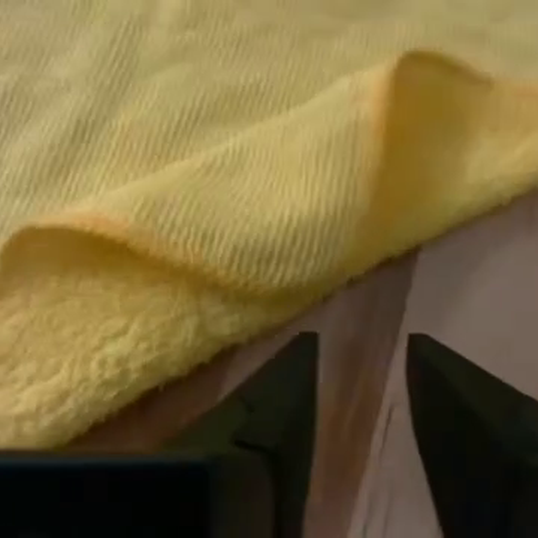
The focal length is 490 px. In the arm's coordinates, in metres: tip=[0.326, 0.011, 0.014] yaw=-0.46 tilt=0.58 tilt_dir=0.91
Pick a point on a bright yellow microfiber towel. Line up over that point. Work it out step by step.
Bright yellow microfiber towel: at (221, 147)
Going straight down, the gripper lands at: (352, 362)
Gap right in the picture ≈ -0.037 m
Gap up in the picture ≈ 0.057 m
Picture right, in the arm's axes = (cos(yaw), sin(yaw)) = (cos(-0.46), sin(-0.46)) = (0.896, -0.444)
Picture up, in the arm's axes = (-sin(yaw), cos(yaw)) = (0.444, 0.896)
Move = gap right · picture right + gap up · picture up = -0.037 · (0.896, -0.444) + 0.057 · (0.444, 0.896) = (-0.008, 0.068) m
New position = tip + move = (0.326, 0.011) + (-0.008, 0.068) = (0.318, 0.079) m
Length of the move = √((-0.008)² + 0.068²) = 0.068 m
Lined up to begin with (within 0.02 m)? 0.068 ≥ 0.02, so no
